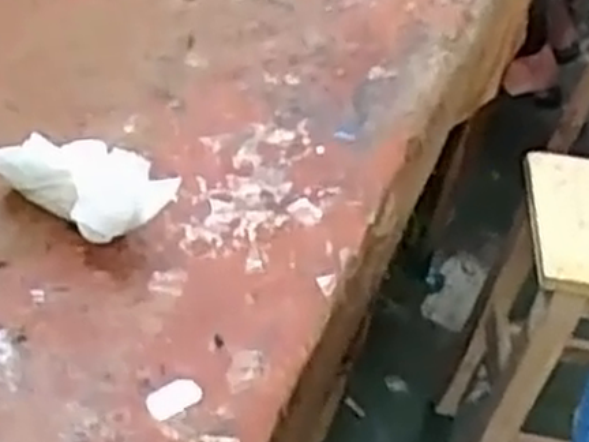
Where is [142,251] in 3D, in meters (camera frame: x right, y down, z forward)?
(-0.121, 0.024, 0.794)

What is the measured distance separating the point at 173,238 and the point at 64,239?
0.09m

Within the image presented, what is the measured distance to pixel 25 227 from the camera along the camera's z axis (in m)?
0.79

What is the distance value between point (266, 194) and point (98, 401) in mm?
268

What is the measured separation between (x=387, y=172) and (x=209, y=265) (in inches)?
8.55

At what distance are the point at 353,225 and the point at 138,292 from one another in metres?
0.20

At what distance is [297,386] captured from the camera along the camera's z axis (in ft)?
2.40

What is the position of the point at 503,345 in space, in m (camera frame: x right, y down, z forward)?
(0.297, 0.182, 1.504)

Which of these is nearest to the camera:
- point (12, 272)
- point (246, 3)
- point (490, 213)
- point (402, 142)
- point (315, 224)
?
point (12, 272)

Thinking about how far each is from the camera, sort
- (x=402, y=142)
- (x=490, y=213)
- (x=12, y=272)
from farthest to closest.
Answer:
(x=490, y=213), (x=402, y=142), (x=12, y=272)

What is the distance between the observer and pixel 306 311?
2.554ft

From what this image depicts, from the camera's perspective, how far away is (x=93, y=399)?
26.72 inches

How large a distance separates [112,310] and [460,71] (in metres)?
0.49

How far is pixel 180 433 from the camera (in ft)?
2.19

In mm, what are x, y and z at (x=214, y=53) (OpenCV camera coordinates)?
(-81, -164, 1010)

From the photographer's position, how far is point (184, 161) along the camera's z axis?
88.9 centimetres

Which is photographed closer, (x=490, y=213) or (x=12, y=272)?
(x=12, y=272)

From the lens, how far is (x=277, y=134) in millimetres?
942

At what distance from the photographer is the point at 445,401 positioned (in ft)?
5.24

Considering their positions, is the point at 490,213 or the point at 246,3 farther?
the point at 490,213

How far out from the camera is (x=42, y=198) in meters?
0.79

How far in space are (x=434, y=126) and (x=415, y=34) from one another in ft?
0.43
